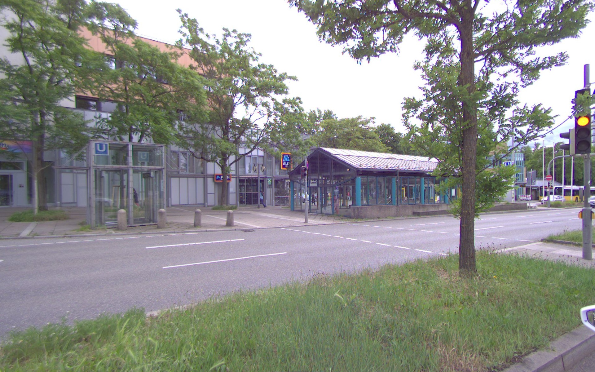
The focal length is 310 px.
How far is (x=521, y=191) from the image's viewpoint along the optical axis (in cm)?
6147

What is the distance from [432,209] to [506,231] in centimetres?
1151

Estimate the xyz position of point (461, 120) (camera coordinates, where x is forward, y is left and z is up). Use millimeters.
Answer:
(4201, -2226, 895)

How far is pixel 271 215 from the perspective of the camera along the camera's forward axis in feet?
62.3

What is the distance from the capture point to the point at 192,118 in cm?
2709

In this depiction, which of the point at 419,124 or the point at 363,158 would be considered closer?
the point at 419,124

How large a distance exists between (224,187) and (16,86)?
62.8ft

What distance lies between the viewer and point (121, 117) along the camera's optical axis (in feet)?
52.7

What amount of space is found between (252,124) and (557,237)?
2367cm

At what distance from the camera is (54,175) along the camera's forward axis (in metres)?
22.8

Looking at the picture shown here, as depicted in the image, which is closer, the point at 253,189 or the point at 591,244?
the point at 591,244

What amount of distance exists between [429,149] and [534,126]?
52.8 inches

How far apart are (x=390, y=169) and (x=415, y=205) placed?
3.61 metres

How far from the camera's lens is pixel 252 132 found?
94.1ft

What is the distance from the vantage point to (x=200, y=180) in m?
29.3

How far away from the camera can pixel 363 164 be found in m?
19.5

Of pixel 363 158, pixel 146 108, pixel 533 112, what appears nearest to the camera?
pixel 533 112

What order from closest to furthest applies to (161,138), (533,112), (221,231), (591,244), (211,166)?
(533,112), (591,244), (221,231), (161,138), (211,166)

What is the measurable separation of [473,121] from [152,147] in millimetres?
14676

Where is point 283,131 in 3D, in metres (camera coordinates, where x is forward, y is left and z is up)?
(25.80, 1.41, 4.62)

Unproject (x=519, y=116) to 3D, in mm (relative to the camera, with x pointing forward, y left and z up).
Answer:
(4568, -3290, 1036)

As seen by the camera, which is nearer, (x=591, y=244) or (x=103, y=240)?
(x=591, y=244)

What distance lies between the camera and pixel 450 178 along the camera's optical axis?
4.66 metres
